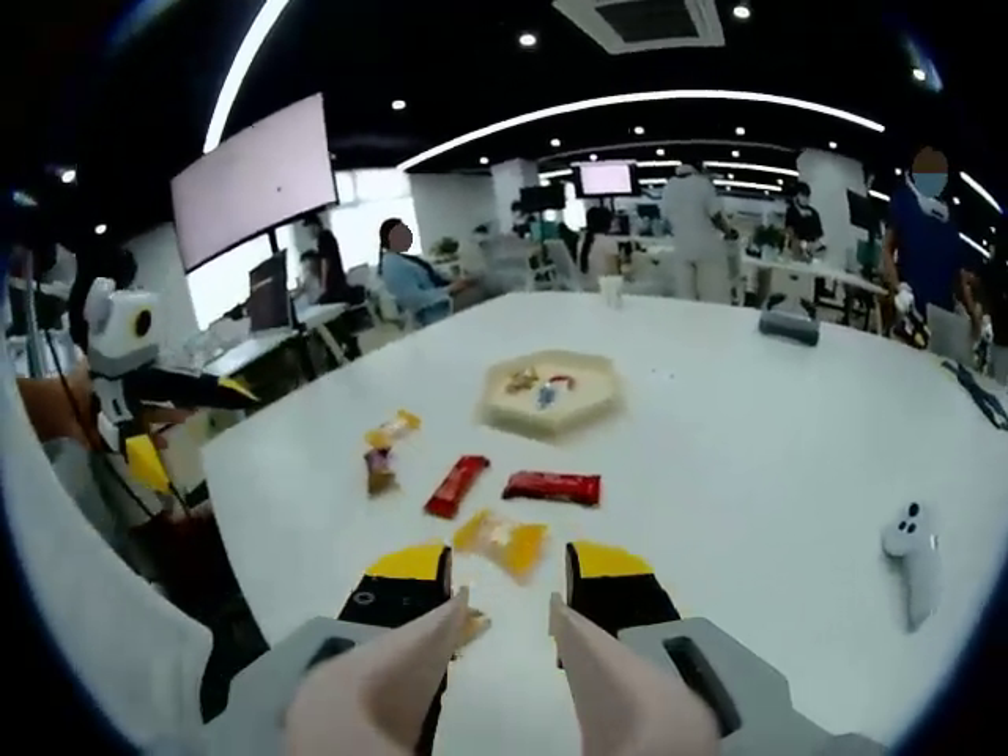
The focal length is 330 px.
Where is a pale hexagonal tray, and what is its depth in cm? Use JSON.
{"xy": [583, 402], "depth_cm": 44.0}
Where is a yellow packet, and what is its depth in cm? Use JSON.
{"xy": [512, 544], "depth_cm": 24.7}
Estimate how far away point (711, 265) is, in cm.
182.2
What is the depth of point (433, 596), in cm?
6.8
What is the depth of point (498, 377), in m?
0.53
